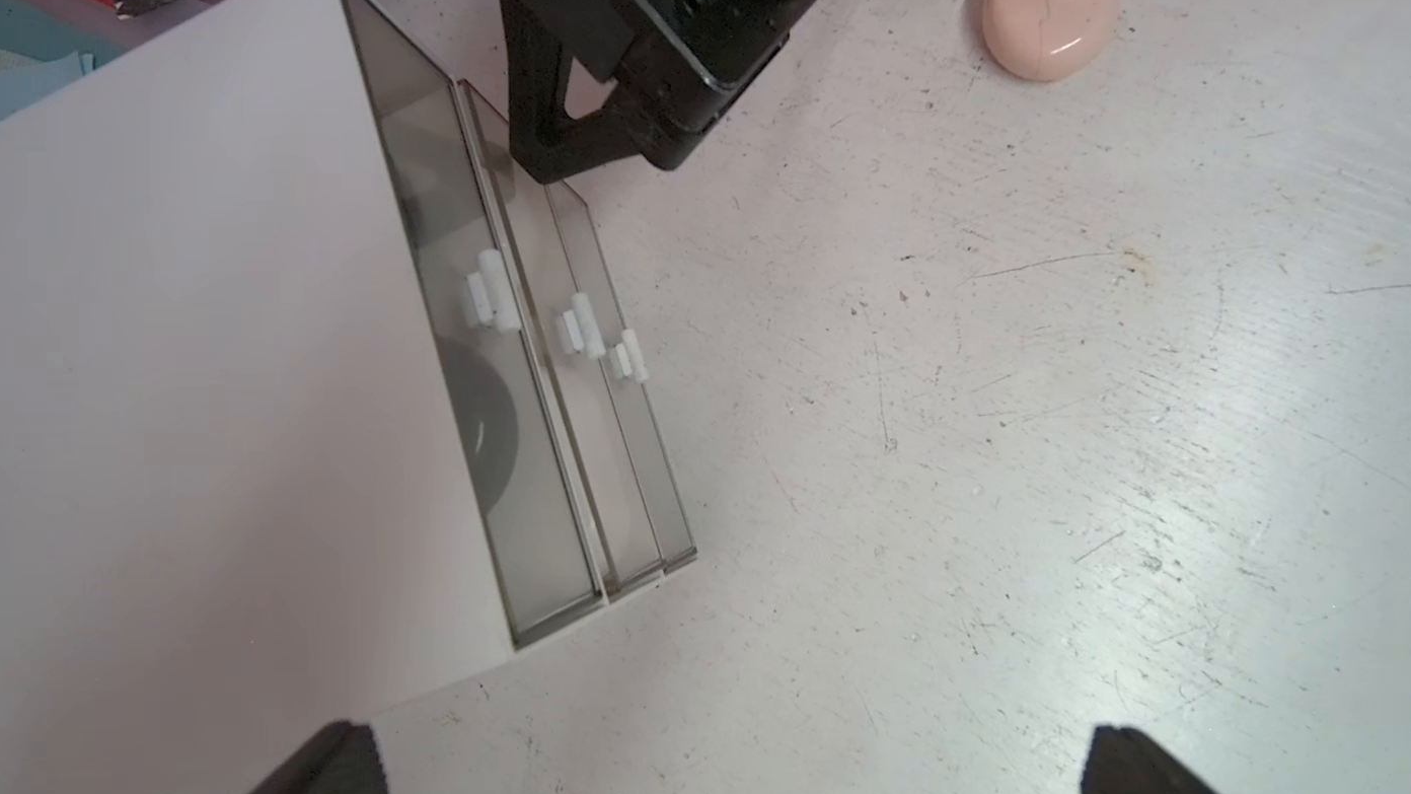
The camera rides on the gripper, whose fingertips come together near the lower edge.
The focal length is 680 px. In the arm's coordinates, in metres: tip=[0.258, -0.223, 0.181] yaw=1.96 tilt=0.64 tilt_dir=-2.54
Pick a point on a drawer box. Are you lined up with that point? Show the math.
Drawer box: at (223, 436)
Going straight down, the gripper lands at: (832, 594)
Gap right in the image ≈ -0.122 m
Gap up in the image ≈ 0.047 m
Image right, in the arm's axes = (cos(yaw), sin(yaw)) = (cos(1.96), sin(1.96)) = (-0.379, 0.925)
Image up, in the arm's axes = (-sin(yaw), cos(yaw)) = (-0.925, -0.379)
Move = gap right × image right + gap up × image up = -0.122 × (-0.379, 0.925) + 0.047 × (-0.925, -0.379) = (0.003, -0.131) m
New position = tip + move = (0.258, -0.223) + (0.003, -0.131) = (0.261, -0.354) m
Distance to move = √(0.003² + (-0.131)²) = 0.131 m
Lined up (within 0.02 m)? 0.131 ≥ 0.02, so no
